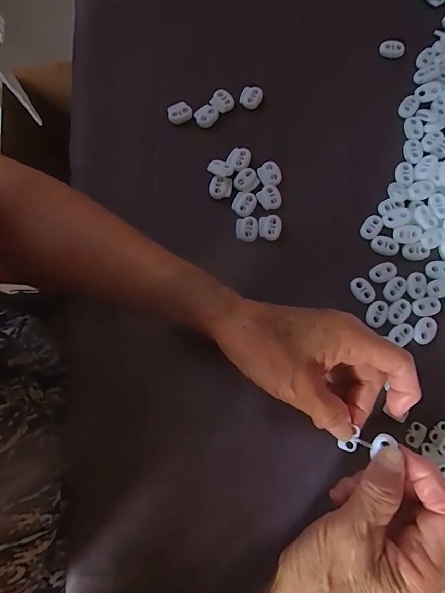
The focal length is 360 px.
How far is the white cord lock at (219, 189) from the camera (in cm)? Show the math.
Edge pixels: (217, 175), (217, 200)
Real size ≈ 2.2 cm
Apparent size = 200 - 175 = 25 px
Distance from the camera = focal length * real size / apparent size = 360 * 2.2 / 25 = 31.7 cm
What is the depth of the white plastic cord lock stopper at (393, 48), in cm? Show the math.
Edge pixels: (378, 49), (405, 49)
Real size ≈ 2.6 cm
Apparent size = 405 - 378 = 27 px
Distance from the camera = focal length * real size / apparent size = 360 * 2.6 / 27 = 34.7 cm
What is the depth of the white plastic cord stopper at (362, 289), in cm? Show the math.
Edge pixels: (352, 280), (373, 301)
Real size ≈ 2.4 cm
Apparent size = sqrt((373 - 352)^2 + (301 - 280)^2) = 30 px
Distance from the camera = focal length * real size / apparent size = 360 * 2.4 / 30 = 28.8 cm
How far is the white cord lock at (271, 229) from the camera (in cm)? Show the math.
Edge pixels: (270, 214), (270, 241)
Real size ≈ 2.3 cm
Apparent size = 241 - 214 = 27 px
Distance from the camera = focal length * real size / apparent size = 360 * 2.3 / 27 = 30.7 cm
